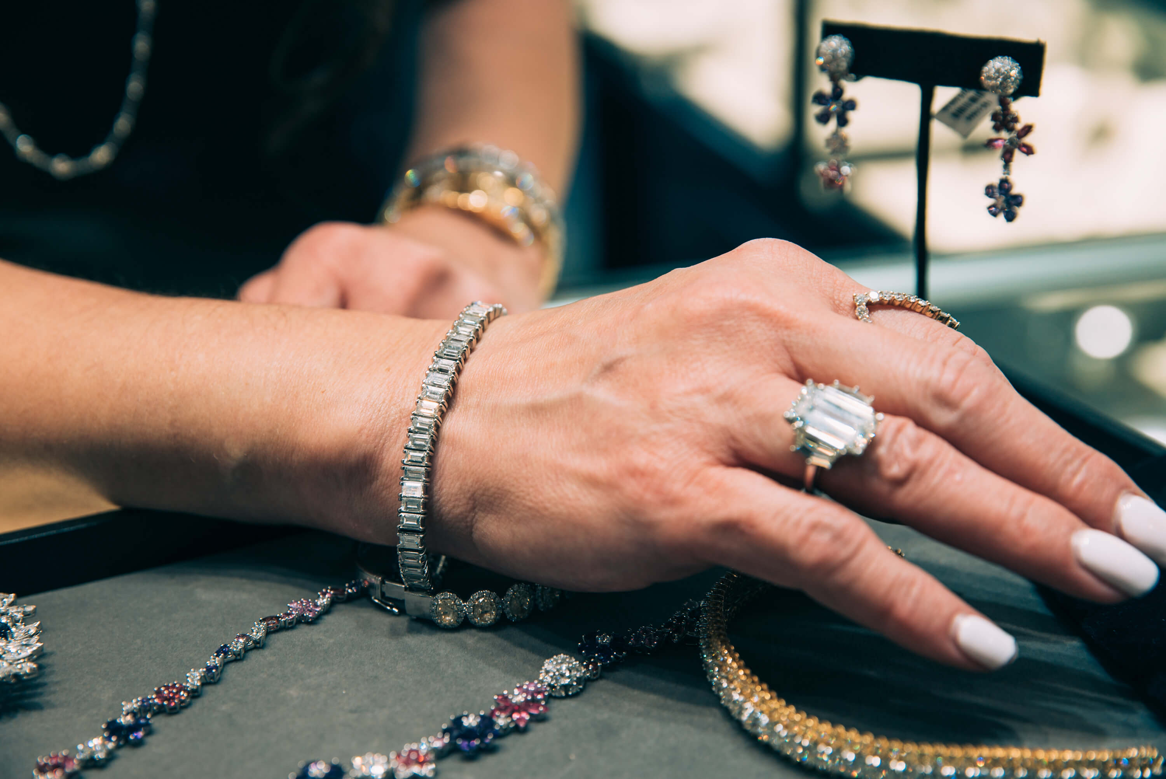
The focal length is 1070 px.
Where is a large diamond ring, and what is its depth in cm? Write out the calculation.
Location: (830, 425)
Edges: (803, 483), (857, 387)
Span in pixels = √((857 − 803)² + (483 − 387)²) = 110 px
Real span ≈ 2.1 cm
Distance = focal length × real span / span in pixels = 1070 × 2.1 / 110 = 20.4 cm
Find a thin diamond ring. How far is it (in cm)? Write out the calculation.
Location: (901, 303)
Edges: (855, 299), (959, 322)
Span in pixels = √((959 − 855)² + (322 − 299)²) = 107 px
Real span ≈ 2.3 cm
Distance = focal length × real span / span in pixels = 1070 × 2.3 / 107 = 23.0 cm
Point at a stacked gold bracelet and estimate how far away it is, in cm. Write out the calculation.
Location: (487, 198)
Edges: (411, 168), (564, 231)
Span in pixels = √((564 − 411)² + (231 − 168)²) = 165 px
Real span ≈ 6.6 cm
Distance = focal length × real span / span in pixels = 1070 × 6.6 / 165 = 42.8 cm
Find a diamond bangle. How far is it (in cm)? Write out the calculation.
Location: (427, 441)
Edges: (406, 588), (466, 306)
Span in pixels = √((466 − 406)² + (588 − 306)²) = 288 px
Real span ≈ 6.4 cm
Distance = focal length × real span / span in pixels = 1070 × 6.4 / 288 = 23.8 cm
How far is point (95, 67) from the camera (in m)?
0.413
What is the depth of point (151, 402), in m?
0.255
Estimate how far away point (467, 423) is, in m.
0.240
